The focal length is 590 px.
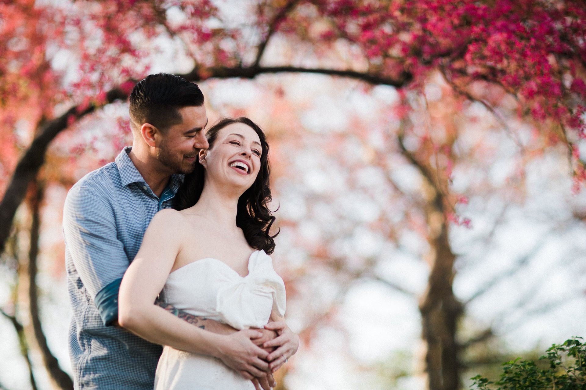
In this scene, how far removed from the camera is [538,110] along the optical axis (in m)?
5.32

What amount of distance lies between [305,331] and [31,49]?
8.45 m

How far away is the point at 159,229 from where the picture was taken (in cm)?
239

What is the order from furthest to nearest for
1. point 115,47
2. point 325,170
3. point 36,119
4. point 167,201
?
point 325,170, point 36,119, point 115,47, point 167,201

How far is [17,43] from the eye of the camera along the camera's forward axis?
7852 mm

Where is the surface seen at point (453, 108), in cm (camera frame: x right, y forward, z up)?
(310, 1129, 168)

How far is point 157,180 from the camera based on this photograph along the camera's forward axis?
9.51 ft

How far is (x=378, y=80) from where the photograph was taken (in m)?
6.39

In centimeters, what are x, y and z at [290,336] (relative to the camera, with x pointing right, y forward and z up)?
(-1, 257, -62)

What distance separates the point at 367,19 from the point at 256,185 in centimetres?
395

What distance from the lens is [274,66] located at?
6281 millimetres

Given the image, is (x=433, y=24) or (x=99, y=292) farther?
(x=433, y=24)

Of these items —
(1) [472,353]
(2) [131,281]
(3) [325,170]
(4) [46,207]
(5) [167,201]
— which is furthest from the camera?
(1) [472,353]

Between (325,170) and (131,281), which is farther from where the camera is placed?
(325,170)

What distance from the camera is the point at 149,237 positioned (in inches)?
92.2

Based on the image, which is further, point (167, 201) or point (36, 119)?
point (36, 119)

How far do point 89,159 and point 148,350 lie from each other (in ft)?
20.3

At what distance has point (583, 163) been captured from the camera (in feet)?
26.6

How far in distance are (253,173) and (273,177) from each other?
9661mm

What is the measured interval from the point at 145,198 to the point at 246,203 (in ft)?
1.88

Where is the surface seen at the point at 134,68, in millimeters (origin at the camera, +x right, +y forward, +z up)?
(-1631, 6031, 1309)

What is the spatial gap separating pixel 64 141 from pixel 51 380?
11.7 feet

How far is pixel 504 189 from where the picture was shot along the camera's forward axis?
1238 cm
